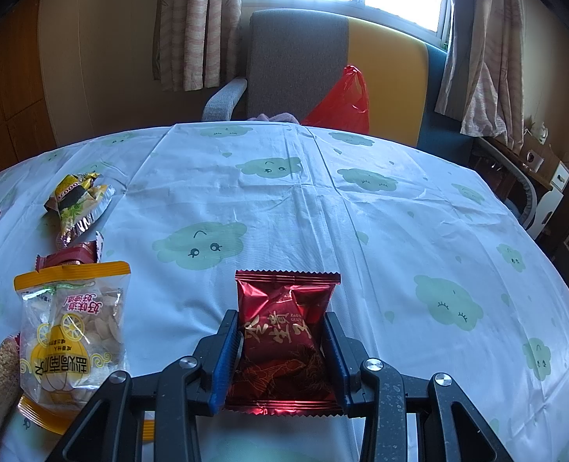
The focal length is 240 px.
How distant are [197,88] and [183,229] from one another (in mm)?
884

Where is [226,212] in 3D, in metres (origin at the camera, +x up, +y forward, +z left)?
(0.015, 0.185, 0.045)

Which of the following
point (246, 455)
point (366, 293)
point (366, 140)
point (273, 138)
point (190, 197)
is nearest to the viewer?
point (246, 455)

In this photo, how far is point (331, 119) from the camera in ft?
1.779

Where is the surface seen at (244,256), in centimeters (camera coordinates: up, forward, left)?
(-1.6, 15.4, 2.6)

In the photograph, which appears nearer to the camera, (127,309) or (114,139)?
(127,309)

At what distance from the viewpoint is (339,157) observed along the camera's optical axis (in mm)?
275

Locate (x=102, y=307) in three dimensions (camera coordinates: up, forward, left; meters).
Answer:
(-0.034, 0.087, 0.087)

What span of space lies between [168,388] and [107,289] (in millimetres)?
67

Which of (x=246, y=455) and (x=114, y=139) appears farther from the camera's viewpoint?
(x=114, y=139)

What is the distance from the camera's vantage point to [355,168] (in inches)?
10.20

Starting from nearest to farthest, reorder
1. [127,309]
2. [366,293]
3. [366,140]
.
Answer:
[127,309], [366,293], [366,140]

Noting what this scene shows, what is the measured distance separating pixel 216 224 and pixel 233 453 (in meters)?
0.148

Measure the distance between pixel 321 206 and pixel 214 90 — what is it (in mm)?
1157

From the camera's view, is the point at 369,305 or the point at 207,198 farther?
the point at 207,198

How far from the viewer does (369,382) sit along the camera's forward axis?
6.5 cm

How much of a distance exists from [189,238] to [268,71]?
34.29 inches

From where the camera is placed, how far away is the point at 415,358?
0.108m

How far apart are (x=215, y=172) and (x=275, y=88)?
2.512 ft

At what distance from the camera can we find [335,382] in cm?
7.5

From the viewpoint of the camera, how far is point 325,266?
153 mm

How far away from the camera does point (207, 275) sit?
140mm

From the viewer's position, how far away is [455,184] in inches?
11.36
